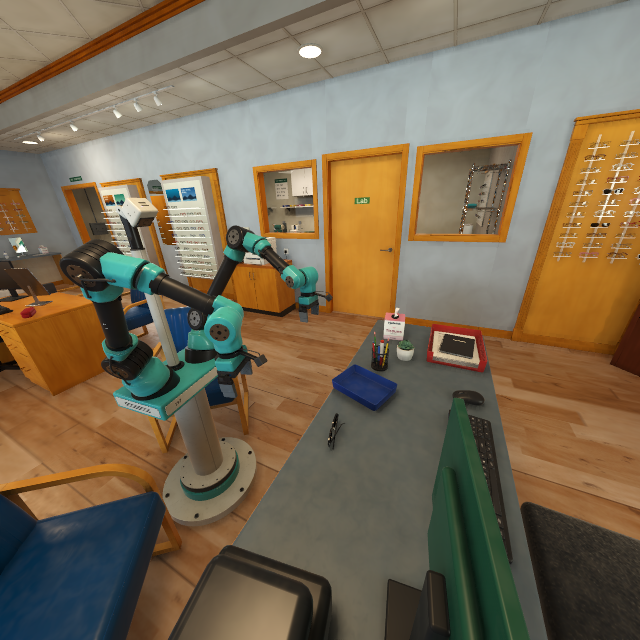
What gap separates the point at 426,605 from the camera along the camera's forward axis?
33.5 cm

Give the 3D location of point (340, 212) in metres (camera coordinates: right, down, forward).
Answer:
(0.276, -1.445, 3.447)

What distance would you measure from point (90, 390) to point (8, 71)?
4.104m

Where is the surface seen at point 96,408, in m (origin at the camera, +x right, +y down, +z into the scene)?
(-1.943, 0.770, 2.229)

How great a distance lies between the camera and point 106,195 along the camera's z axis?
16.338 feet

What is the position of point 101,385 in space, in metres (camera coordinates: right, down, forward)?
(-2.154, 0.646, 2.527)

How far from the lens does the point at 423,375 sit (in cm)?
119.0

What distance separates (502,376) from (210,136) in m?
4.819

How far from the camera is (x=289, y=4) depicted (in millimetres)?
1857

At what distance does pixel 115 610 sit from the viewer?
29.89 inches

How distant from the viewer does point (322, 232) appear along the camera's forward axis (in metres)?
3.574

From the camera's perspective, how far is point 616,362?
2.489 m

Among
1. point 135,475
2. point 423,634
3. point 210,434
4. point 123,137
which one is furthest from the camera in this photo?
point 123,137

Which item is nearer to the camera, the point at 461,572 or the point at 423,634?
the point at 461,572

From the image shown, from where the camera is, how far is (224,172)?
12.734ft

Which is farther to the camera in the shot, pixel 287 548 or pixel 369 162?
pixel 369 162

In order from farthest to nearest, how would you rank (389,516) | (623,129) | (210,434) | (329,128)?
(329,128) → (623,129) → (210,434) → (389,516)

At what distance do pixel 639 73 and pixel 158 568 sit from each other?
178.17 inches

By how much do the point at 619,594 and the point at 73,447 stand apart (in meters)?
2.876

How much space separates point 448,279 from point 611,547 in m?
2.667

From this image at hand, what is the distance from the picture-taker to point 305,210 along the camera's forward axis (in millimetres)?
6955

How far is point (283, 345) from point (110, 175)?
5.148 metres

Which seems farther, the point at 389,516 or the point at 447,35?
the point at 447,35
